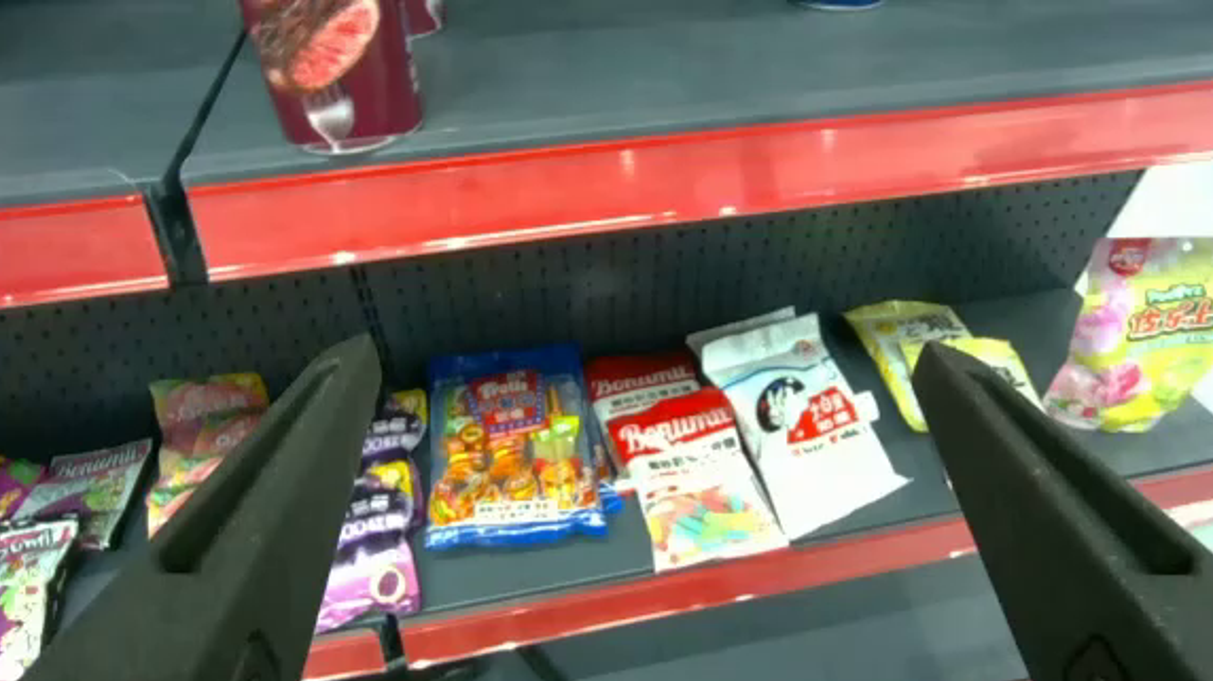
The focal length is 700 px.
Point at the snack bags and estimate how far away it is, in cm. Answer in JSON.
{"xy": [516, 433], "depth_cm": 68.5}
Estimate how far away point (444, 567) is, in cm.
61.9
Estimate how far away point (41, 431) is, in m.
0.75
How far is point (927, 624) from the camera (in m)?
1.00
